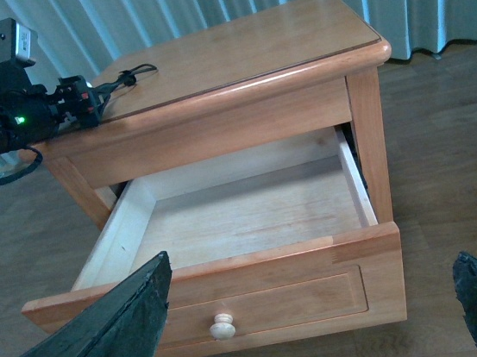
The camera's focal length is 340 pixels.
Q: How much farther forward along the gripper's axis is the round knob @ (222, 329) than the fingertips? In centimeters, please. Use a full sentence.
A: In the gripper's forward direction, the gap from the tips to the round knob @ (222, 329) measures 14.0 cm.
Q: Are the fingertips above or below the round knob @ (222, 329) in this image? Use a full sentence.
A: In the image, the fingertips are above the round knob @ (222, 329).
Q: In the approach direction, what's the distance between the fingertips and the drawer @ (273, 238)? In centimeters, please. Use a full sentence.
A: Along where the gripper points, the separation between its tips and the drawer @ (273, 238) is 28.9 cm.
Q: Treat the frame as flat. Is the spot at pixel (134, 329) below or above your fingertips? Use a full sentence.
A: In the frame, the spot at pixel (134, 329) is below the fingertips.
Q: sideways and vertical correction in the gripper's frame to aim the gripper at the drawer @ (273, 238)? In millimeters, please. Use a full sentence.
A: It's 14 mm to the left and 228 mm down in the gripper's frame.
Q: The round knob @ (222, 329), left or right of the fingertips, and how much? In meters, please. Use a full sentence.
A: The lateral offset of the round knob @ (222, 329) from the gripper fingertips is 0.061 m to the left.
